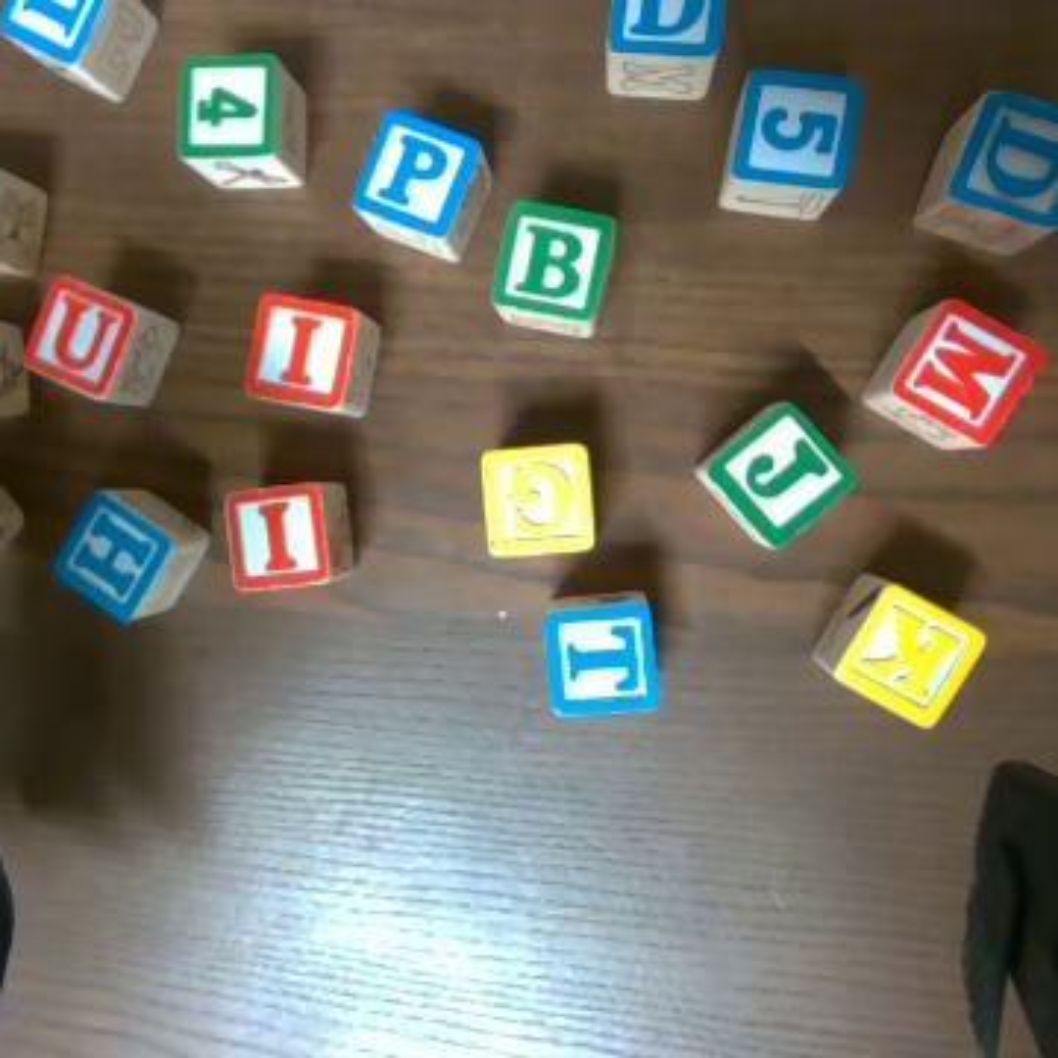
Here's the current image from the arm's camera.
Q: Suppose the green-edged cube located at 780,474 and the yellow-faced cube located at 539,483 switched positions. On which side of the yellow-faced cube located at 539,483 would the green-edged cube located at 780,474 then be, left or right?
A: Left
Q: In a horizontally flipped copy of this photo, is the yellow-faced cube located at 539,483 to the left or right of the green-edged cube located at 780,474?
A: Right
